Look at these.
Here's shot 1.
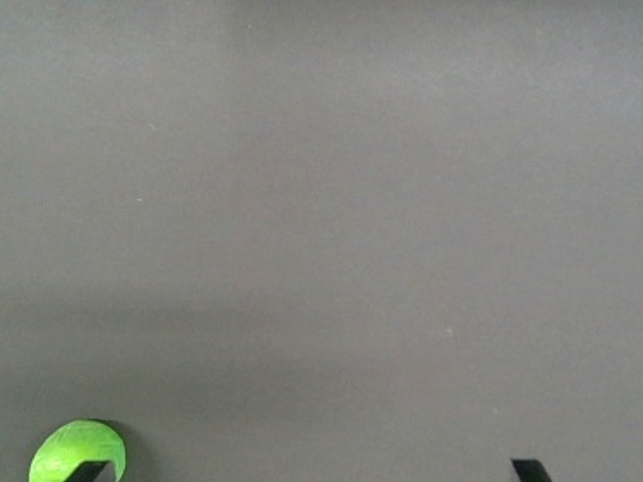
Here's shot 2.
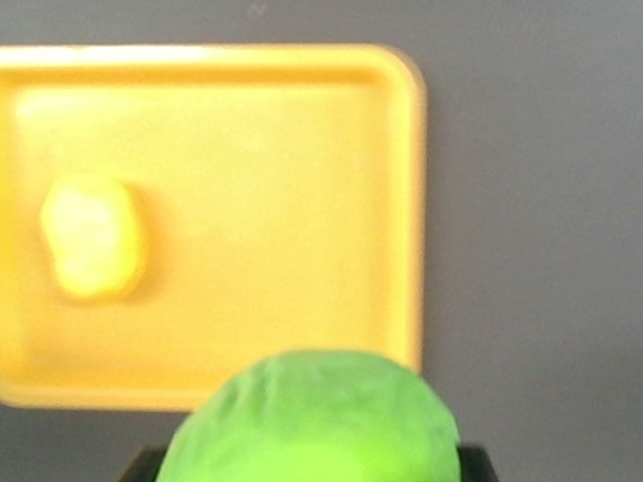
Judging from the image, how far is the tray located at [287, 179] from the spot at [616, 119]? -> Around 246 millimetres
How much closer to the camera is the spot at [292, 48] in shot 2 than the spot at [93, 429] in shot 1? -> 132 millimetres
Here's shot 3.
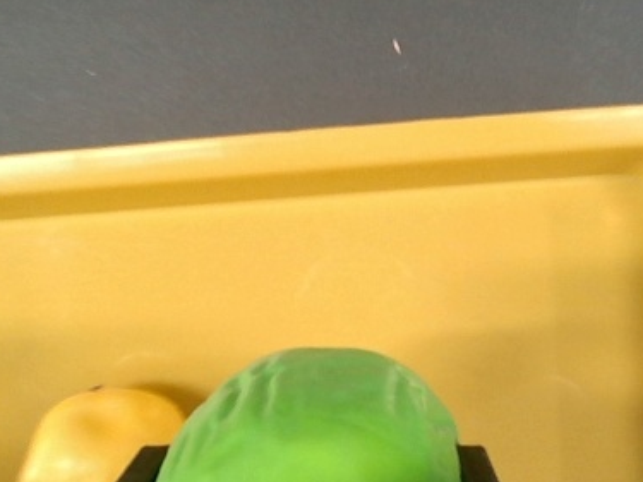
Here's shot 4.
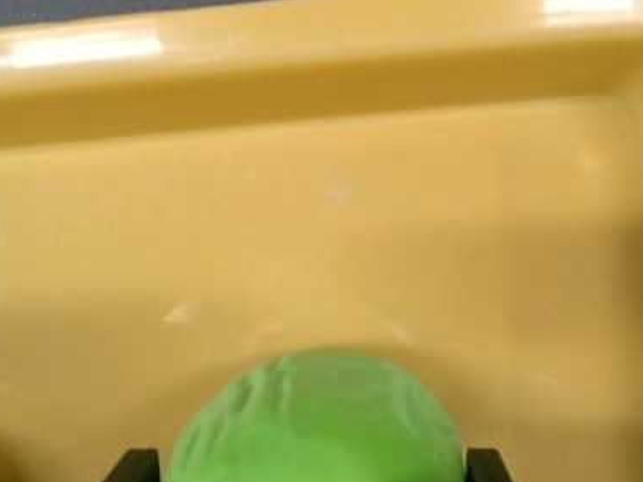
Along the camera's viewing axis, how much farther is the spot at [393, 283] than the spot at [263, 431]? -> Around 46 millimetres
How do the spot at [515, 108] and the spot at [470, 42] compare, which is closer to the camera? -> The spot at [470, 42]
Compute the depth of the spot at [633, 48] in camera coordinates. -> Around 142 millimetres
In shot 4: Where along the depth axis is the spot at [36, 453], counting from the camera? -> Around 181 millimetres
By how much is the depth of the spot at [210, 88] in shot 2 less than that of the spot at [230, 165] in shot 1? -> 77 millimetres
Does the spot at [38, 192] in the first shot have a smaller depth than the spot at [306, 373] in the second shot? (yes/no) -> No
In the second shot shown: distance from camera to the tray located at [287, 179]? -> Around 497 millimetres
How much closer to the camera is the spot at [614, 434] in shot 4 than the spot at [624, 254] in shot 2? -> 317 millimetres
